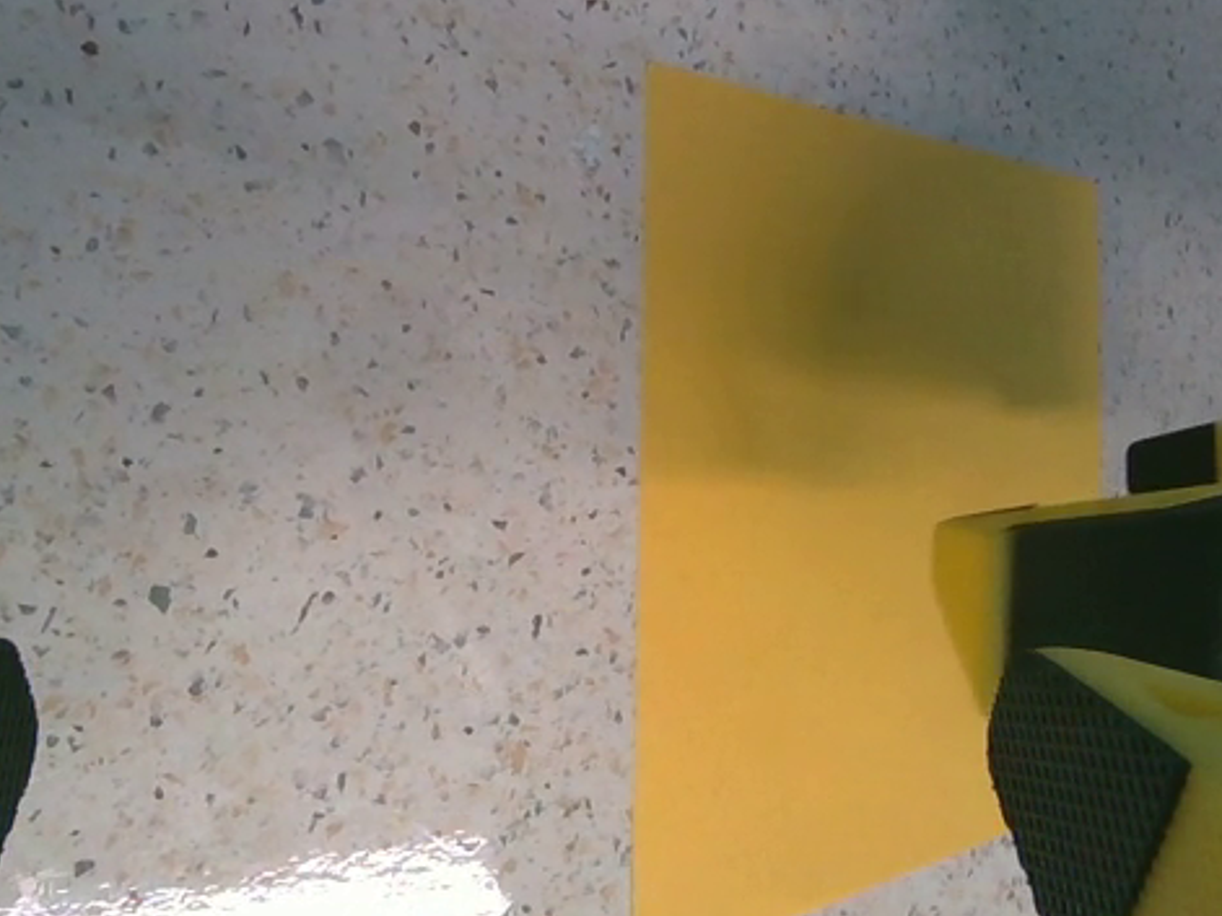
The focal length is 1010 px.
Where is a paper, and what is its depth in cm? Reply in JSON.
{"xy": [873, 297], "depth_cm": 25.7}
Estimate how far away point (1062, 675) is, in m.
0.081
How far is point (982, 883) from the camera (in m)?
0.271
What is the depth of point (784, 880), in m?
0.230
